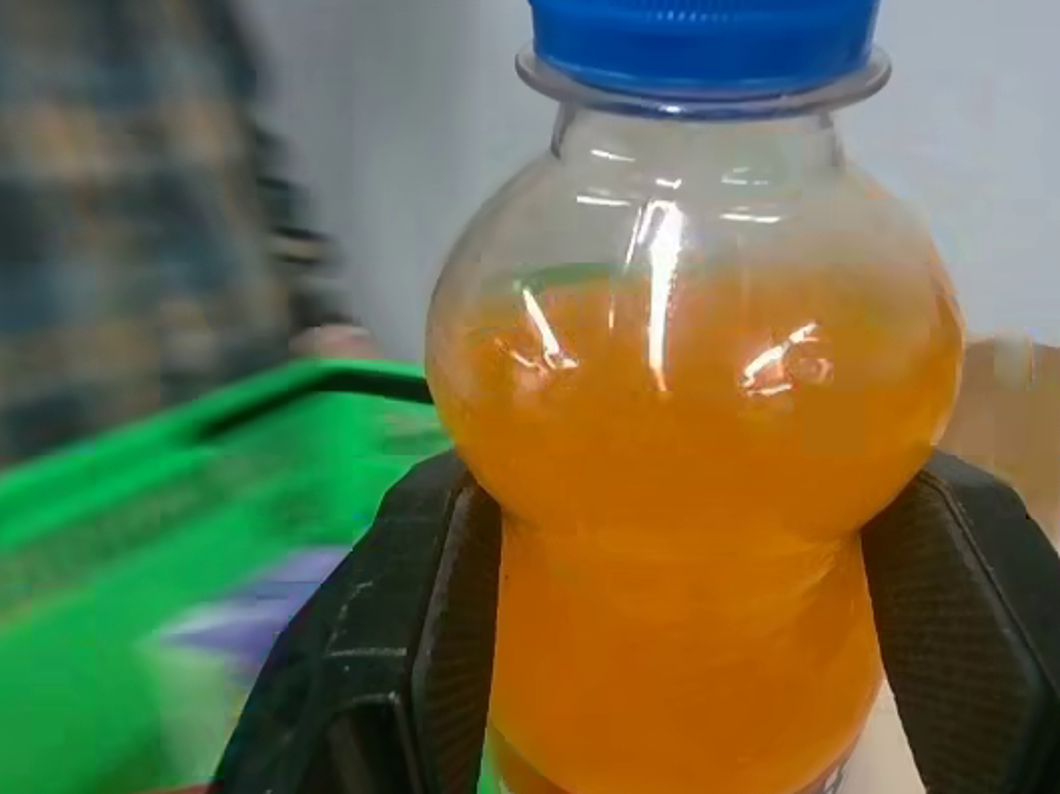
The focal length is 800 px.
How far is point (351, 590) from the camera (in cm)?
6.7
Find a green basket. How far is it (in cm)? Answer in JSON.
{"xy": [95, 542], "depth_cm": 39.0}
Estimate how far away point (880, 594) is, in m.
0.090
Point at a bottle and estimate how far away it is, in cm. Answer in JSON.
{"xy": [696, 331], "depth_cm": 6.9}
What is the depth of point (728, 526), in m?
0.073
